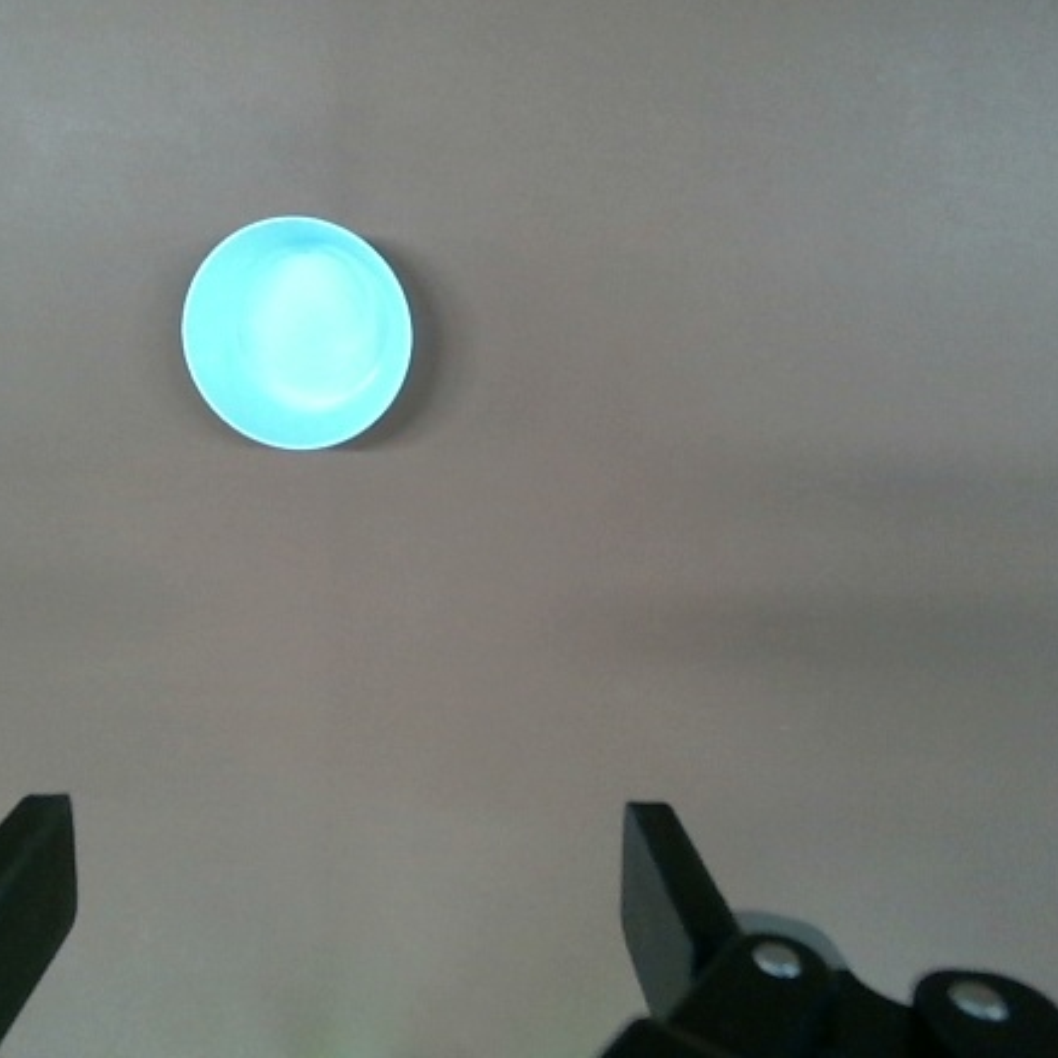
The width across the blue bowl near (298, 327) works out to 0.122 meters.
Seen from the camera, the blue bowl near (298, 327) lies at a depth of 0.522 meters.
